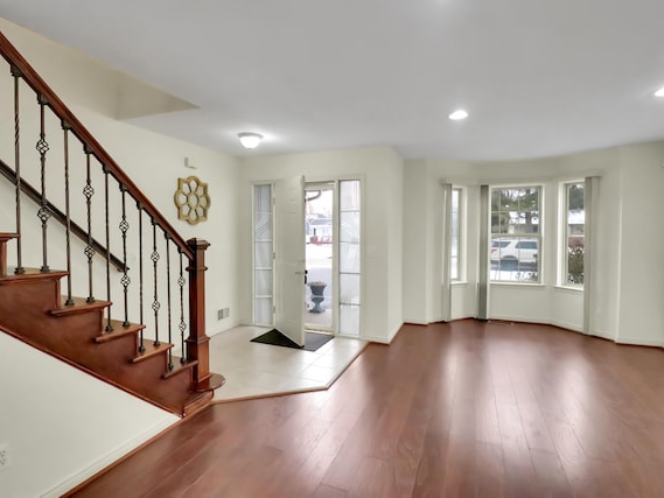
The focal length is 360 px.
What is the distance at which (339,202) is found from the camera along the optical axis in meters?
4.66

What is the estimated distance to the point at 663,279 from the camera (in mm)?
4298

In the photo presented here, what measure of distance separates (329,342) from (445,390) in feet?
5.47

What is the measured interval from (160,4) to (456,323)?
203 inches

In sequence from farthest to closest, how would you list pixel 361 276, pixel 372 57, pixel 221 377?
pixel 361 276 → pixel 221 377 → pixel 372 57

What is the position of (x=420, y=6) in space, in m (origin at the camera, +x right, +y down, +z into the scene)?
(0.42, -1.15, 1.70)

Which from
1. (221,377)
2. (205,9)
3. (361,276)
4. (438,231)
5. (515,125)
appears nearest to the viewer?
(205,9)

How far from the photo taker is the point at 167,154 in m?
3.98

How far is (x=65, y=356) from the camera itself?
183 centimetres

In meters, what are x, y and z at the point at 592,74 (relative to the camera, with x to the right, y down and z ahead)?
(1.74, -1.18, 2.43)

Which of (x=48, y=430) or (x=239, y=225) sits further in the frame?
(x=239, y=225)

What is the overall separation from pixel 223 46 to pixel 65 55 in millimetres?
2023

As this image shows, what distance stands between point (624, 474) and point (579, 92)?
258 cm

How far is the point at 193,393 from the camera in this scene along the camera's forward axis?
275 centimetres

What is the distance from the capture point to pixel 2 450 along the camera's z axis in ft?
5.18

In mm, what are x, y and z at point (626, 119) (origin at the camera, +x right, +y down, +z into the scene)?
(2765, -1220, 3422)

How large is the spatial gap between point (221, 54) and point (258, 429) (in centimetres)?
247

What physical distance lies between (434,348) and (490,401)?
1334 mm

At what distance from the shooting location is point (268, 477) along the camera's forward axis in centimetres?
199

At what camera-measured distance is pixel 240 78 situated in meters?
2.49

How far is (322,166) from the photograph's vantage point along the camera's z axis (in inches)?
184

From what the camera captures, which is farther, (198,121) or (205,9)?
(198,121)

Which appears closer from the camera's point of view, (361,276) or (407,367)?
(407,367)
